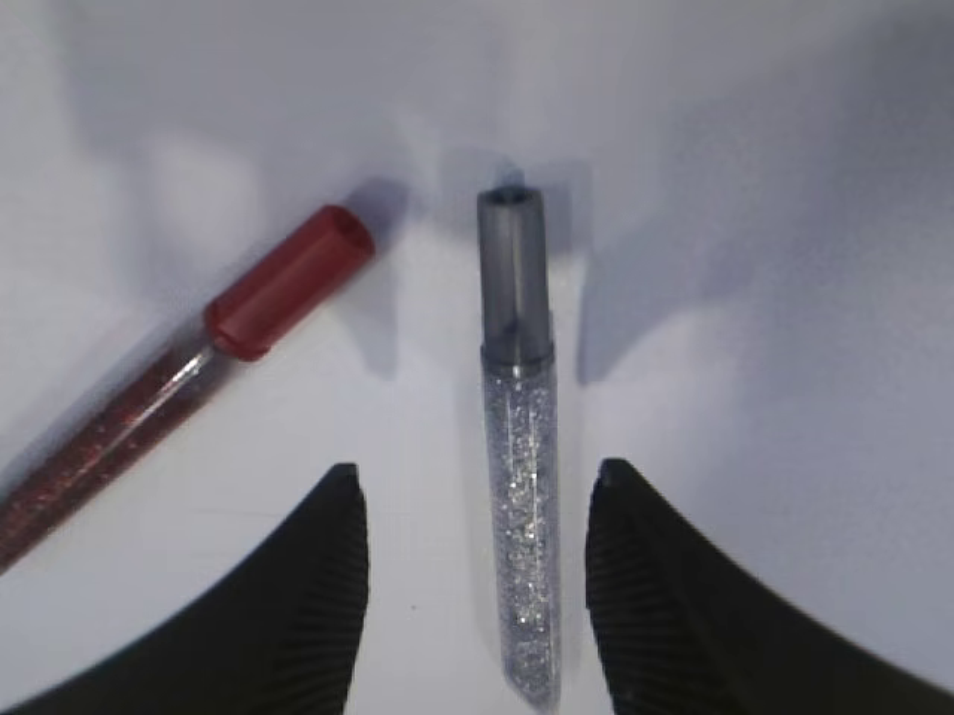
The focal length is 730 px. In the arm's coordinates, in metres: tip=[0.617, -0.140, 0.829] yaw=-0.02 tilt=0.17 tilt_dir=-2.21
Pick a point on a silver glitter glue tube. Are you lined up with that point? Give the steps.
Silver glitter glue tube: pixel (517, 493)
Where the gripper would land: (482, 400)
Offset right in the image ≈ 0.008 m
Offset up in the image ≈ -0.020 m
Image right, in the arm's axes = (cos(yaw), sin(yaw)) = (cos(-0.02), sin(-0.02)) = (1.000, -0.020)
Image up, in the arm's axes = (-sin(yaw), cos(yaw)) = (0.020, 1.000)
Move = offset right * image right + offset up * image up = 0.008 * (1.000, -0.020) + (-0.020) * (0.020, 1.000) = (0.008, -0.020) m
Goal = tip + move = (0.617, -0.140) + (0.008, -0.020) = (0.625, -0.160) m
Length of the move = sqrt(0.008^2 + (-0.020)^2) = 0.022 m
Lined up (within 0.02 m)? 0.022 >= 0.02, so no
